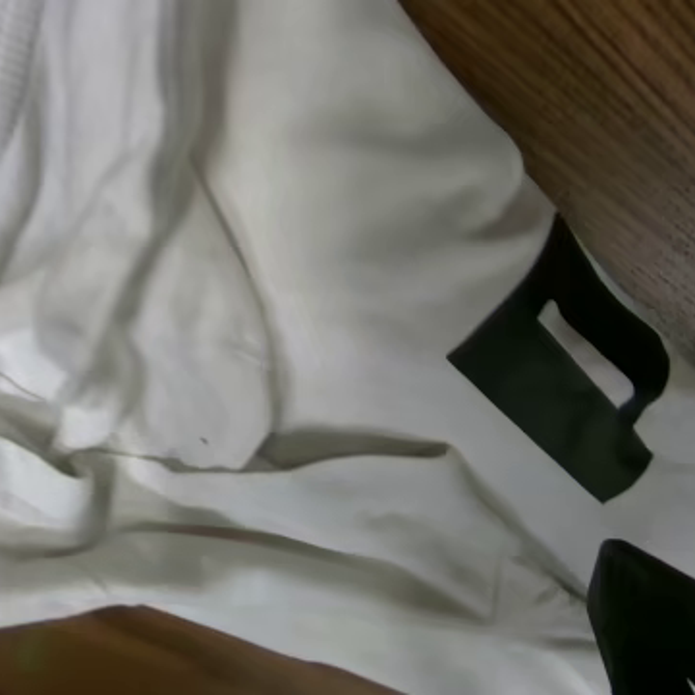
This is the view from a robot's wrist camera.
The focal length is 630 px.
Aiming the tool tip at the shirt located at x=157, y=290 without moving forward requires 3.5 centimeters left and 1.3 centimeters up.
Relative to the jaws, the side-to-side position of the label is 8.4 centimeters right.
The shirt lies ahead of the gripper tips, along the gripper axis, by 8.5 centimeters.
